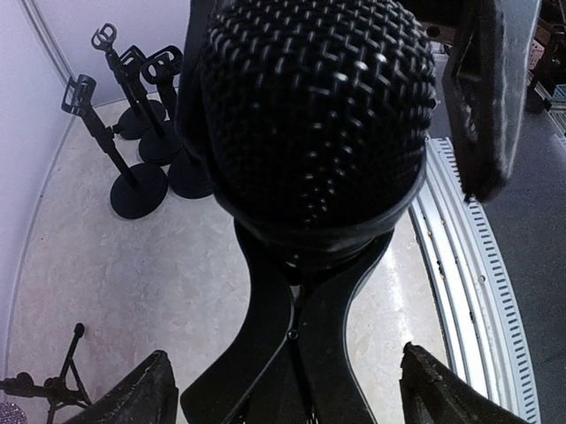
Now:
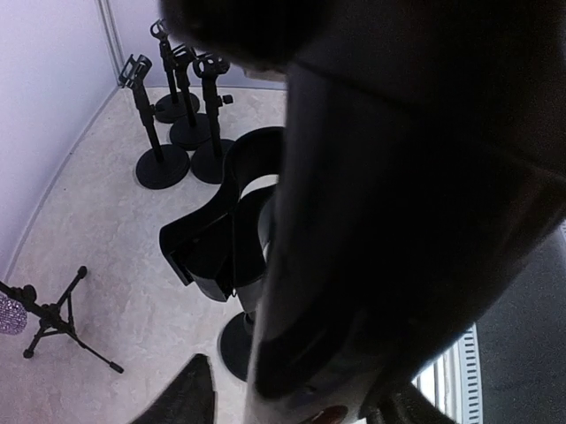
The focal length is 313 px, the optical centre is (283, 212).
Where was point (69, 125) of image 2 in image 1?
[32, 167]
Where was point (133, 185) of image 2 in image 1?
[112, 218]
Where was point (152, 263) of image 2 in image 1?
[151, 305]
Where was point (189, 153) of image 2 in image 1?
[164, 168]
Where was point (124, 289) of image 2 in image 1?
[127, 340]
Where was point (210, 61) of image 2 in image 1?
[161, 62]
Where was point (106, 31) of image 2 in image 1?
[50, 55]
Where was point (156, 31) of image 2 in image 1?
[97, 42]
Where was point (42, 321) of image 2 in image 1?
[50, 400]
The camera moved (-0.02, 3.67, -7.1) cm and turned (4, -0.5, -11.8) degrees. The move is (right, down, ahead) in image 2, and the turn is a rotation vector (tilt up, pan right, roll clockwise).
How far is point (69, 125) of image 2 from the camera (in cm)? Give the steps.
In image 1: (32, 167)
Lens distortion: too large to triangulate
Depth by eye ≈ 61.5 cm
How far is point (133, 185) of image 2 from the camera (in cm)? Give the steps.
In image 1: (112, 218)
Lens distortion: too large to triangulate
Depth by eye ≈ 56.4 cm
